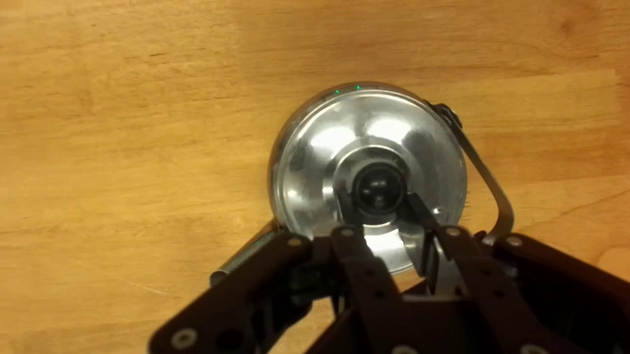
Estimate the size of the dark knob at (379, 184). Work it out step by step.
Actual size ≈ 2.4 cm
Endpoints: (379, 163), (379, 214)
Size in pixels = 214 - 163 = 51 px
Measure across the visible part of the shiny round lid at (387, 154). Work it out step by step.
Actual size ≈ 9.7 cm
Endpoints: (269, 165), (460, 148)
Size in pixels = sqrt((460 - 269)^2 + (165 - 148)^2) = 192 px
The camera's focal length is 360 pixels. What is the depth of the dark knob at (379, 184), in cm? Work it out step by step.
Depth = focal length * actual size / size in pixels = 360 * 2.4 / 51 = 16.9 cm
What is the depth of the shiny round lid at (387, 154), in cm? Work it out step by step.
Depth = focal length * actual size / size in pixels = 360 * 9.7 / 192 = 18.2 cm
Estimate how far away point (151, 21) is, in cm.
25.3
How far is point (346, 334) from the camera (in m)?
0.09
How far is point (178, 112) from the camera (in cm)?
25.8
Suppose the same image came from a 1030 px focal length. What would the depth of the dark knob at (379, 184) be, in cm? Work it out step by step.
Depth = focal length * actual size / size in pixels = 1030 * 2.4 / 51 = 48.5 cm
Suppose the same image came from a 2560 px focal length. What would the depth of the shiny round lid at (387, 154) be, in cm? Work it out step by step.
Depth = focal length * actual size / size in pixels = 2560 * 9.7 / 192 = 129.3 cm
